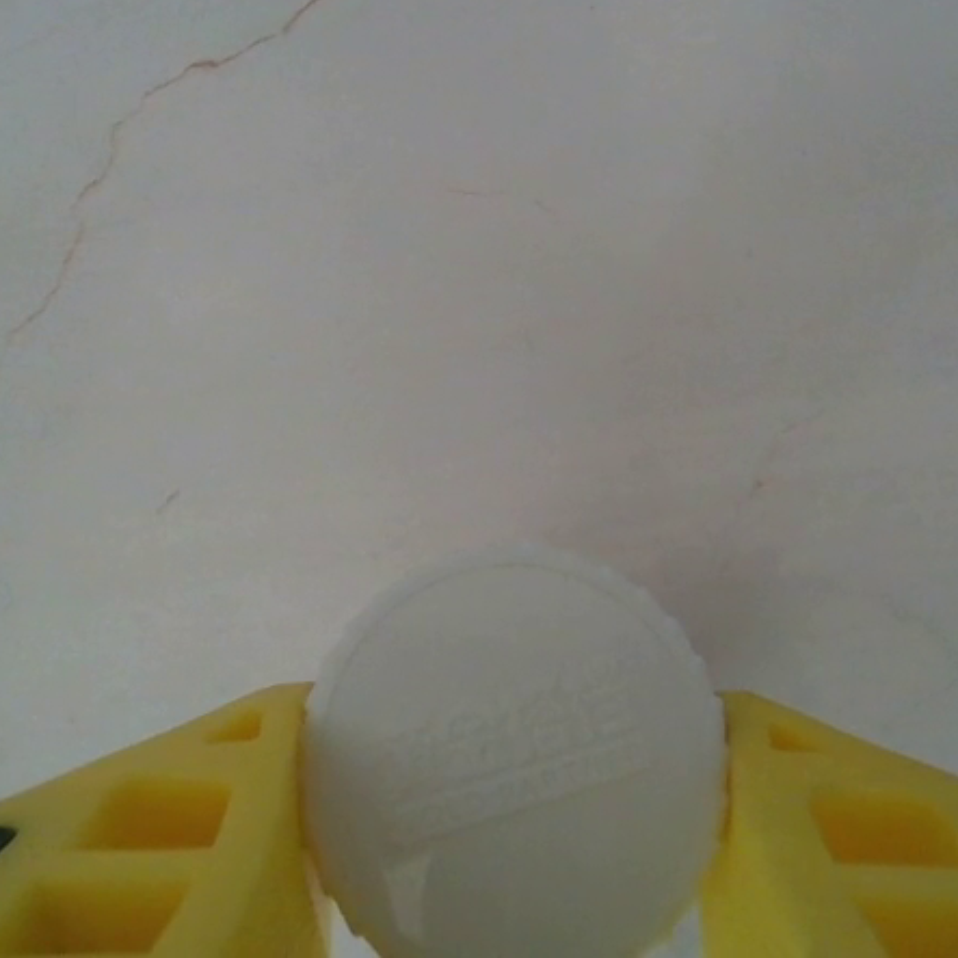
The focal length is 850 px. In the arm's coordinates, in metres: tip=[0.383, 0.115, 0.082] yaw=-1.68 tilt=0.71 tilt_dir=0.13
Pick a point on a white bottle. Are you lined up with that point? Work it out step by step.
White bottle: at (507, 742)
Spot straight below the gripper: (520, 742)
Gap right in the picture ≈ 0.002 m
Gap up in the picture ≈ 0.002 m
Picture right, in the arm's axes = (cos(yaw), sin(yaw)) = (cos(-1.68), sin(-1.68)) = (-0.109, -0.994)
Picture up, in the arm's axes = (-sin(yaw), cos(yaw)) = (0.994, -0.109)
Move = gap right · picture right + gap up · picture up = 0.002 · (-0.109, -0.994) + 0.002 · (0.994, -0.109) = (0.002, -0.002) m
Target = tip + move = (0.383, 0.115) + (0.002, -0.002) = (0.385, 0.113) m
Length of the move = √(0.002² + (-0.002)²) = 0.003 m
Lined up (within 0.02 m)? 0.003 < 0.02, so yes
